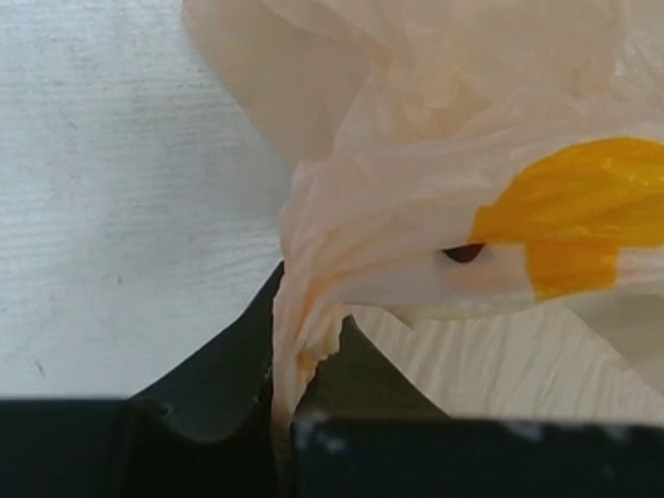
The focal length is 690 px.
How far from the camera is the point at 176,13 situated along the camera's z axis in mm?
245

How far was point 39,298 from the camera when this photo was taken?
0.267 meters

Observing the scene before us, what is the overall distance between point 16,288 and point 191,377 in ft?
0.660

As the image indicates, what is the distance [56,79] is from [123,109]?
0.025 metres

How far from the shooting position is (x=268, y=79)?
254 mm

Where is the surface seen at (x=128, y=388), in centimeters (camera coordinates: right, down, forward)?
(-8.3, 5.6, 28.5)

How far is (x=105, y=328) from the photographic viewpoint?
27.5 centimetres

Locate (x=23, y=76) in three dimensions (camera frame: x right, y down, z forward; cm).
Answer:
(-11.0, -6.2, 24.1)

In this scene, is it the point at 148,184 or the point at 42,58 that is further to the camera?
the point at 148,184

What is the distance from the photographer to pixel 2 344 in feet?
0.883

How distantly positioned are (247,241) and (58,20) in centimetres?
10.7

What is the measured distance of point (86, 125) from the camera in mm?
251

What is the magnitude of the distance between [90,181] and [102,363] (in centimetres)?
7.5

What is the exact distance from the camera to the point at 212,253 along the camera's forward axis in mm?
274

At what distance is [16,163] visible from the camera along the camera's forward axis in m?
0.250

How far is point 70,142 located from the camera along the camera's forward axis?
251 mm

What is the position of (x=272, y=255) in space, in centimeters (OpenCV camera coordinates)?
(-2.4, 0.2, 28.0)

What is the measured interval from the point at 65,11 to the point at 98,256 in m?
0.091

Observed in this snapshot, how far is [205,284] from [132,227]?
37 millimetres
